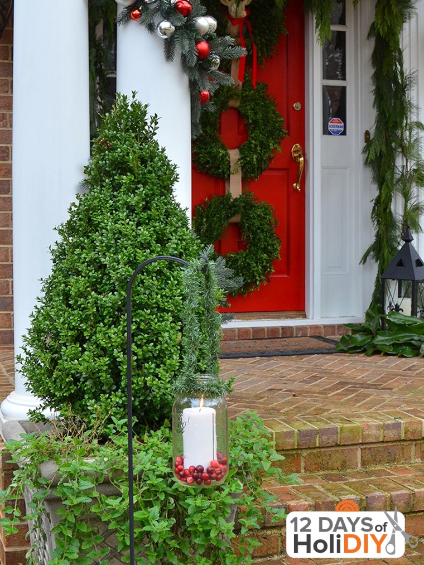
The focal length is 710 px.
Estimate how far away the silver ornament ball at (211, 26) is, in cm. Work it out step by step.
Edges: (207, 15), (211, 34)
Physical size ≈ 6.9 cm
Apparent size = √((211 - 207)² + (34 - 15)²) = 19 px
Distance from the camera = focal length × physical size / apparent size = 710 × 6.9 / 19 = 257.8 cm
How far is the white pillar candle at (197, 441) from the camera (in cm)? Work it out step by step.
Edges: (203, 406), (204, 469)
Physical size ≈ 14.7 cm
Apparent size = √((204 - 203)² + (469 - 406)²) = 63 px
Distance from the camera = focal length × physical size / apparent size = 710 × 14.7 / 63 = 165.7 cm
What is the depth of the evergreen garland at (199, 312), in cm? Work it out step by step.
Edges: (209, 246), (201, 394)
Physical size ≈ 36.9 cm
Apparent size = √((209 - 201)² + (394 - 246)²) = 148 px
Distance from the camera = focal length × physical size / apparent size = 710 × 36.9 / 148 = 177.0 cm
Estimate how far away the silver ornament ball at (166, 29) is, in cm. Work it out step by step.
Edges: (164, 20), (164, 39)
Physical size ≈ 6.7 cm
Apparent size = 39 - 20 = 19 px
Distance from the camera = focal length × physical size / apparent size = 710 × 6.7 / 19 = 250.4 cm
